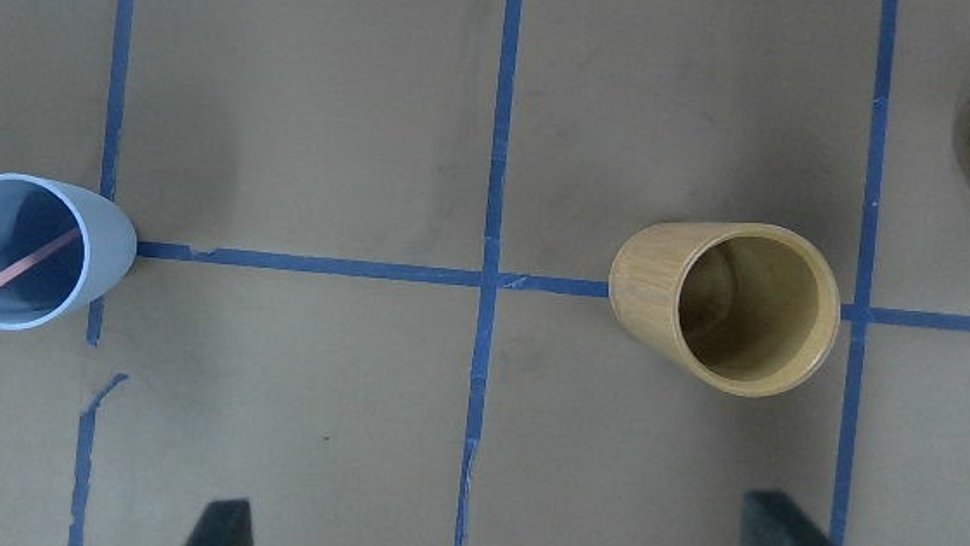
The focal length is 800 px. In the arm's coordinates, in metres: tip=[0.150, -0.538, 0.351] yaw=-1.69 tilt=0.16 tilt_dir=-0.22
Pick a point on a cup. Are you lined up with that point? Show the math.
Cup: pixel (99, 241)
Where the gripper would land: (449, 348)
Gap right in the image ≈ -0.182 m
Gap up in the image ≈ 0.068 m
Image right, in the arm's axes = (cos(yaw), sin(yaw)) = (cos(-1.69), sin(-1.69)) = (-0.119, -0.993)
Image up, in the arm's axes = (-sin(yaw), cos(yaw)) = (0.993, -0.119)
Move = gap right · image right + gap up · image up = -0.182 · (-0.119, -0.993) + 0.068 · (0.993, -0.119) = (0.089, 0.173) m
Target = tip + move = (0.150, -0.538) + (0.089, 0.173) = (0.239, -0.365) m
Distance to move = √(0.089² + 0.173²) = 0.195 m
Lined up (within 0.02 m)? 0.195 ≥ 0.02, so no
